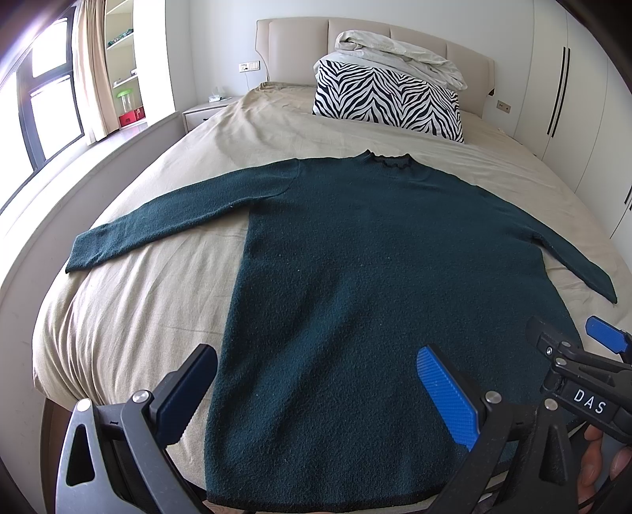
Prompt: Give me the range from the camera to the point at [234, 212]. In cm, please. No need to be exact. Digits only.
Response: 31

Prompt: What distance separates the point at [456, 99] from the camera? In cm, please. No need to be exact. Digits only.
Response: 67

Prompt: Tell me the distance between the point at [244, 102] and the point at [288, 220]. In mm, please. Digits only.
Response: 1003

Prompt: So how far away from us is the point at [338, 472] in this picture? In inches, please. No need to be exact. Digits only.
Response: 5

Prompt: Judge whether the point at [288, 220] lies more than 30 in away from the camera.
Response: Nope.

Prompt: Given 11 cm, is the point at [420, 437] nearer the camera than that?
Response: Nope.

